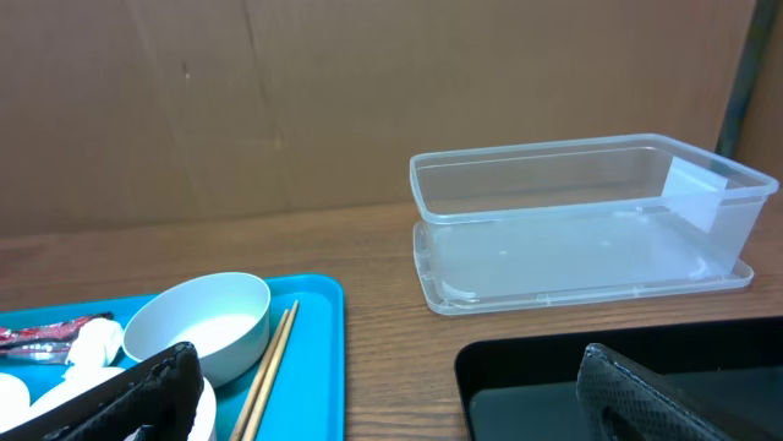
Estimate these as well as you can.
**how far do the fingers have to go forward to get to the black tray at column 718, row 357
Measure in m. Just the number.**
0.155

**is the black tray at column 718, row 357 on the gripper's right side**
yep

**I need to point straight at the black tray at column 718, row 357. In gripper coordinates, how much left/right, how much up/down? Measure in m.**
0.247 right / 0.145 down

